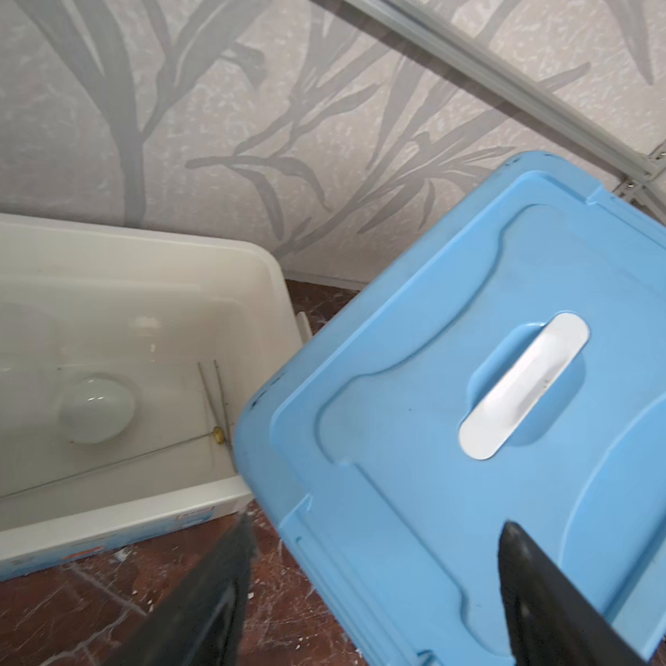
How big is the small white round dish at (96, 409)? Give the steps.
Physical size ≈ 6.8 cm
Opposite edges: (97, 377), (97, 443)
Size in pixels = 443 − 377 = 66 px
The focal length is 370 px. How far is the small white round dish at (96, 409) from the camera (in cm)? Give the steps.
Depth = focal length × physical size / size in pixels = 370 × 6.8 / 66 = 38.1 cm
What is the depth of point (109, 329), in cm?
37.7
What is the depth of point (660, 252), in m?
0.265
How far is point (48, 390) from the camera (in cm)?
38.3
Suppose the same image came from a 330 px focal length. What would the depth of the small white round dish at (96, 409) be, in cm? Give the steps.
Depth = focal length × physical size / size in pixels = 330 × 6.8 / 66 = 34.0 cm
